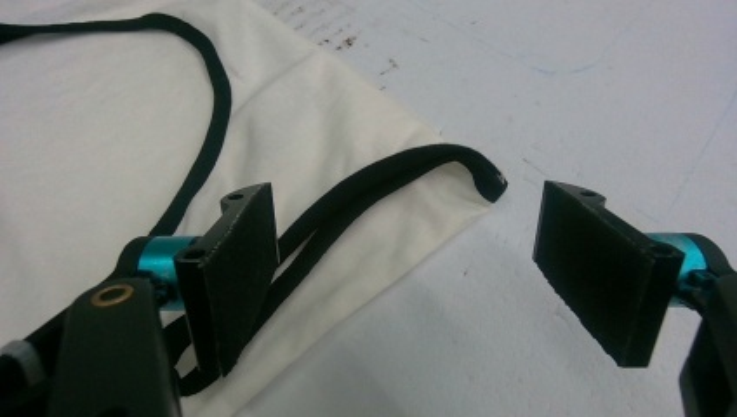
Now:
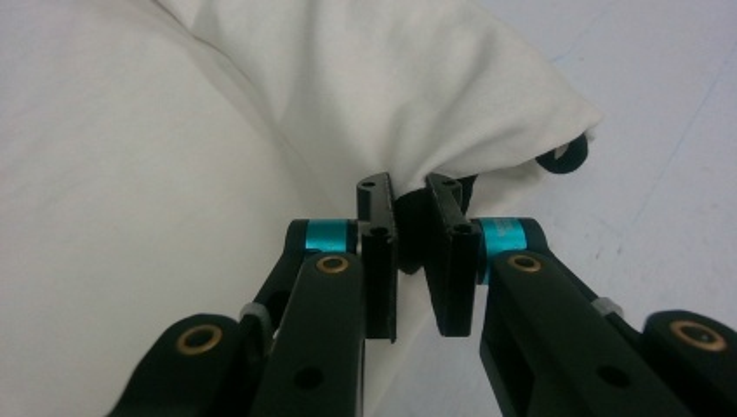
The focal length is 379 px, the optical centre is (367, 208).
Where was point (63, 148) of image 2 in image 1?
[154, 140]
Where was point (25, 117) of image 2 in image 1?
[121, 114]
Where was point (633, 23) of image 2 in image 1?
[659, 37]
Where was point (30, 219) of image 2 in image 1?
[130, 198]
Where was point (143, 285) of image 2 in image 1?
hidden
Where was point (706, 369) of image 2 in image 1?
on the gripper
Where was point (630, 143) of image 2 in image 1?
[662, 141]
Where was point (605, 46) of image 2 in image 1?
[634, 57]
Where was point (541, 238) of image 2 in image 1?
on the gripper
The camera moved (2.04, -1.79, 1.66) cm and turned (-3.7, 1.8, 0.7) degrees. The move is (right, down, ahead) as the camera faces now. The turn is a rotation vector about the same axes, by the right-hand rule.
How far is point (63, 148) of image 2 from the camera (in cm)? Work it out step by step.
In image 1: (154, 140)
Lens distortion: small
With the camera's turn undone = (154, 140) rotated by (3.7, -1.8, -0.7) degrees = (134, 116)
Shift in x = 134 − 63 = 71 px
Pixels from centre = 134 − 367 = -233 px
Depth = (focal length × move right − pixels from centre × move ahead) / shift = (379 × 2.04 − (-233) × 1.66) / 71 = (773.16 − (-386.78)) / 71 = 1159.94 / 71 = 16.3 cm
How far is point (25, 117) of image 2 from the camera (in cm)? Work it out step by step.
In image 1: (121, 114)
Lens distortion: small
With the camera's turn undone = (121, 114) rotated by (3.7, -1.8, -0.7) degrees = (98, 88)
Shift in x = 98 − 25 = 73 px
Pixels from centre = 98 − 367 = -269 px
Depth = (focal length × move right − pixels from centre × move ahead) / shift = (379 × 2.04 − (-269) × 1.66) / 73 = (773.16 − (-446.54)) / 73 = 1219.7 / 73 = 16.7 cm
